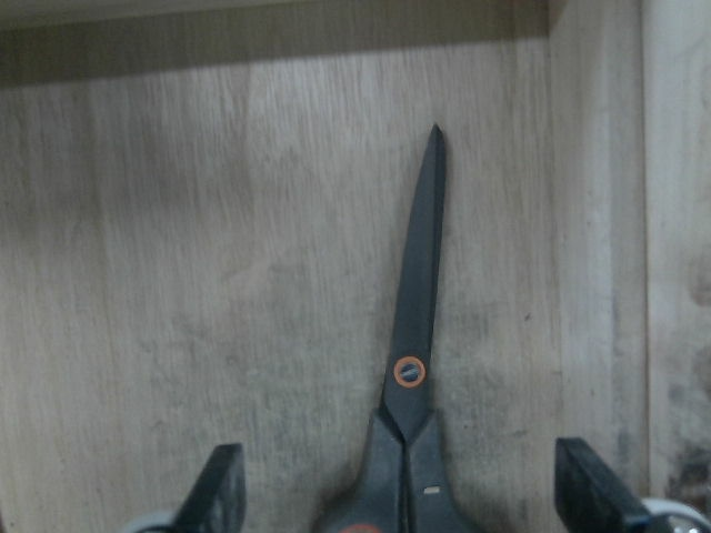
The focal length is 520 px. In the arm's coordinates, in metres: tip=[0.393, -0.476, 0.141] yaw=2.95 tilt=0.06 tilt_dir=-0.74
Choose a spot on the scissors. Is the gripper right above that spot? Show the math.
Scissors: at (401, 494)
Spot straight below the gripper: (395, 437)
Error right in the picture ≈ 0.002 m
Error up in the picture ≈ -0.020 m
Picture right, in the arm's axes = (cos(yaw), sin(yaw)) = (cos(2.95), sin(2.95)) = (-0.982, 0.190)
Picture up, in the arm's axes = (-sin(yaw), cos(yaw)) = (-0.190, -0.982)
Move = error right × picture right + error up × picture up = 0.002 × (-0.982, 0.190) + (-0.020) × (-0.190, -0.982) = (0.002, 0.020) m
Goal = tip + move = (0.393, -0.476) + (0.002, 0.020) = (0.395, -0.456) m
Length of the move = √(0.002² + 0.020²) = 0.02010 m
Lined up (within 0.02 m)? 0.02010 ≥ 0.02, so no
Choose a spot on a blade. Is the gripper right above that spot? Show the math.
Blade: at (406, 389)
Spot straight below the gripper: (395, 437)
Error right in the picture ≈ 0.004 m
Error up in the picture ≈ 0.016 m
Picture right, in the arm's axes = (cos(yaw), sin(yaw)) = (cos(2.95), sin(2.95)) = (-0.982, 0.190)
Picture up, in the arm's axes = (-sin(yaw), cos(yaw)) = (-0.190, -0.982)
Move = error right × picture right + error up × picture up = 0.004 × (-0.982, 0.190) + 0.016 × (-0.190, -0.982) = (-0.007, -0.015) m
Goal = tip + move = (0.393, -0.476) + (-0.007, -0.015) = (0.386, -0.491) m
Length of the move = √((-0.007)² + (-0.015)²) = 0.017 m
Lined up (within 0.02 m)? 0.017 < 0.02, so yes
